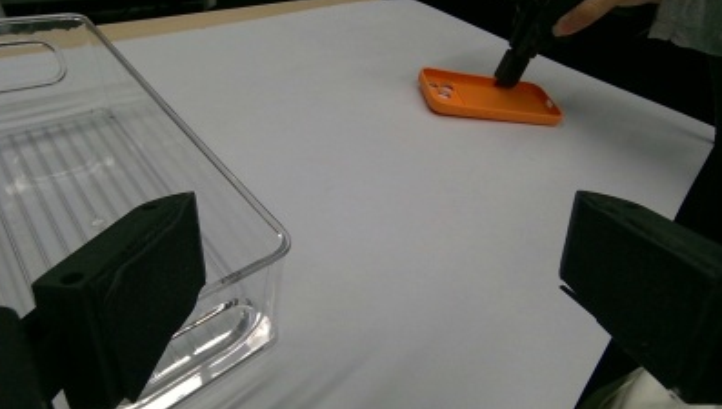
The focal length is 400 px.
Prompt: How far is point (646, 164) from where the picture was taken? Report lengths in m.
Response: 0.404

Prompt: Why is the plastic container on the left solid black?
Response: It isn't black; it's clear.

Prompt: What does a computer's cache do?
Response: It keeps recently or frequently used data close at hand so it can be accessed faster.

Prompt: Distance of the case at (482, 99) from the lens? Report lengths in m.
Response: 0.442

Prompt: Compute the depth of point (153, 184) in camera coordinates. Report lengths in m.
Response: 0.268

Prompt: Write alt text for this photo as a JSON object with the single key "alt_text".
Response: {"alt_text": "A clear plastic container and an orange phone case on a white tabletop, with dark gripper jaws in the foreground"}

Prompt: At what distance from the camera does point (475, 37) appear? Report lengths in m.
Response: 0.607

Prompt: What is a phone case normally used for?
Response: Protecting a phone from damage

